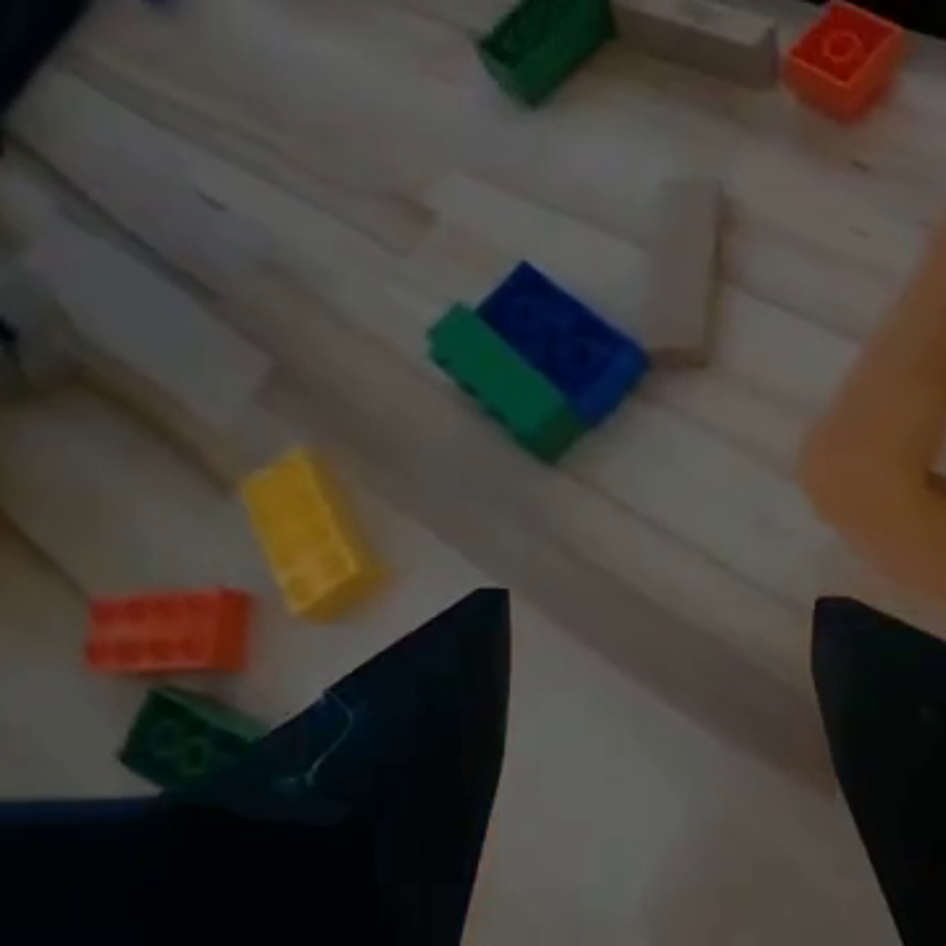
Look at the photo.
Operator: Longest side of the yellow brick at (311, 542) — how long? In mm, please.
Robot: It's about 67 millimeters long.
Operator: How broad is the yellow brick at (311, 542)? In mm, please.
Robot: 36 millimeters
Operator: Range to the green block at (511, 390)? In mm, please.
Robot: Its depth is about 309 millimeters.
Operator: Let me know the depth of the orange brick at (850, 51). In mm, please.
Robot: 325 millimeters.
